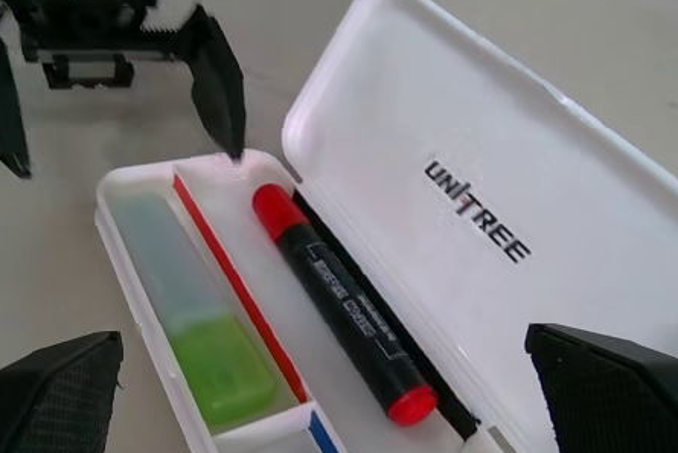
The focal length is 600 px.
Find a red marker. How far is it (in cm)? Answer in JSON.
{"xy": [346, 310], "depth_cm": 22.7}
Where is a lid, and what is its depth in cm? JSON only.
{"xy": [495, 214], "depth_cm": 21.3}
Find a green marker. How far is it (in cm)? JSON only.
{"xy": [221, 363], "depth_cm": 20.2}
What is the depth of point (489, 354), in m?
0.212
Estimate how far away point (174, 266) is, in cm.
24.2
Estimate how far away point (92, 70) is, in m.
0.273
